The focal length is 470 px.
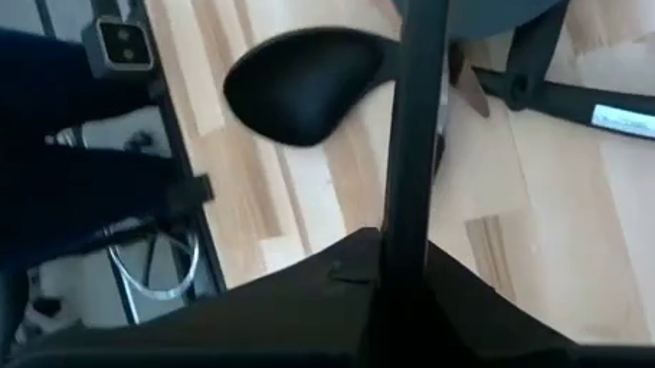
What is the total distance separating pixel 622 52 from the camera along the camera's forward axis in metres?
0.24

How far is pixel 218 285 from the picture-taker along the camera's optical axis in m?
0.44

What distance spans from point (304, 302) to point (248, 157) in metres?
0.34

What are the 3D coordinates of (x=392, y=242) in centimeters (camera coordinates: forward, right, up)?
(7.8, 1.1, -1.0)

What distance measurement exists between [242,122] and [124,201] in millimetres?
638

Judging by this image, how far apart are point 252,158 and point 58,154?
54.0cm

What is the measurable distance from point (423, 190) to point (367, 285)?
0.059 ft

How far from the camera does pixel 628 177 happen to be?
25.1 cm

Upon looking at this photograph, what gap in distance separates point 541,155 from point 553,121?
21mm

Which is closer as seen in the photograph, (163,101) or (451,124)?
(451,124)

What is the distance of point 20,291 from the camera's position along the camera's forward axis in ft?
3.17

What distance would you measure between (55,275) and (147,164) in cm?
160.4

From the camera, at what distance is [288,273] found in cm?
7.8

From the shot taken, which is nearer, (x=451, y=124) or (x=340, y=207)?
(x=451, y=124)

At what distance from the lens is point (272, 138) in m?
0.31

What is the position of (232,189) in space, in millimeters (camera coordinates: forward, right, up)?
(406, -82, -4)

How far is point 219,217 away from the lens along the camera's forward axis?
1.379 feet

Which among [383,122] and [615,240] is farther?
[383,122]

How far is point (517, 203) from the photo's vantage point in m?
0.28

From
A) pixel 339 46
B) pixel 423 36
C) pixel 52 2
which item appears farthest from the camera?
pixel 52 2

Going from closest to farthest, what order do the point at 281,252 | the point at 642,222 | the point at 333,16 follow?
the point at 642,222
the point at 333,16
the point at 281,252

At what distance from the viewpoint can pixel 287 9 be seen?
1.138 feet

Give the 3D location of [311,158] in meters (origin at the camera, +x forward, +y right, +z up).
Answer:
(0.358, -0.012, 0.019)
